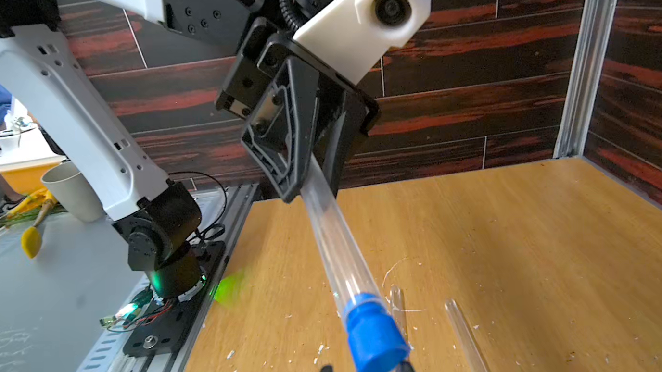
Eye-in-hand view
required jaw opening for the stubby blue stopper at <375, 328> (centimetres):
1.6
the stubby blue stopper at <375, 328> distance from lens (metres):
0.099
